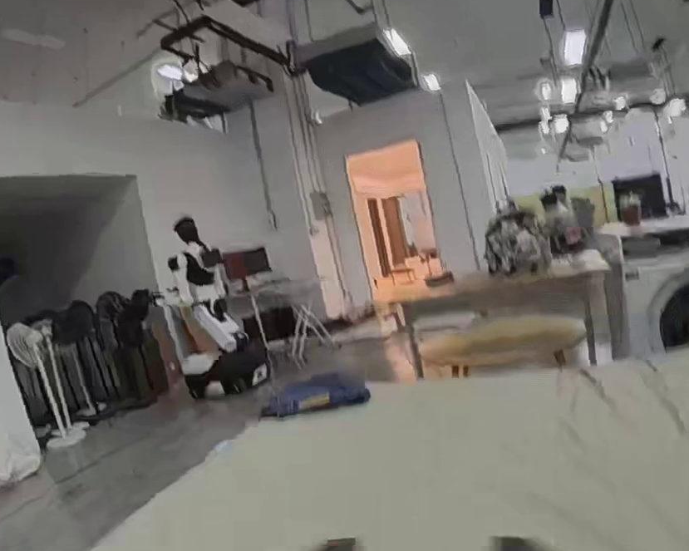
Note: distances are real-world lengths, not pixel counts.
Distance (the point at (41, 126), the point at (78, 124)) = 0.5 metres.
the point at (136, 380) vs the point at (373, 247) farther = The point at (373, 247).
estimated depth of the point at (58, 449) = 3.4 metres.
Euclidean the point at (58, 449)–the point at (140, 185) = 3.0 metres.
